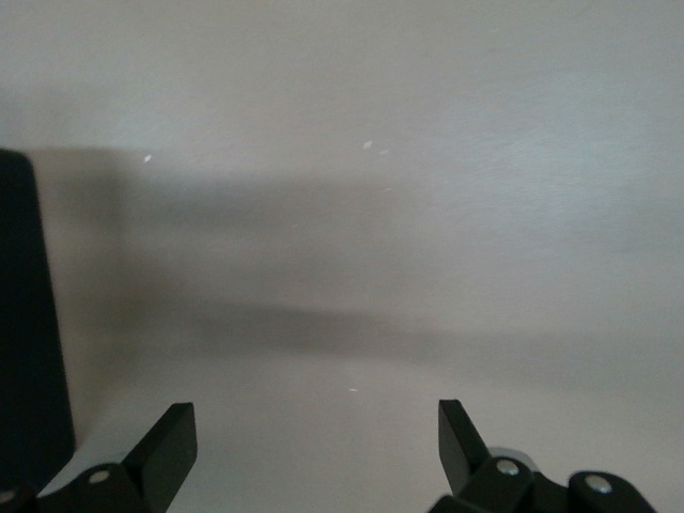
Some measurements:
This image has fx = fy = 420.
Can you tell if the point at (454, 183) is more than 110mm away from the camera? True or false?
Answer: true
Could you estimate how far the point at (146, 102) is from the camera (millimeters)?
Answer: approx. 252mm
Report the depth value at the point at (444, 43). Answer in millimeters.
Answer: approx. 229mm
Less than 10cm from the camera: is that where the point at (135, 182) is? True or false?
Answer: false
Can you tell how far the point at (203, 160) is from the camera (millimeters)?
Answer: approx. 255mm
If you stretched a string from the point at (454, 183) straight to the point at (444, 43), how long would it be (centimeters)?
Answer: approx. 7.8cm
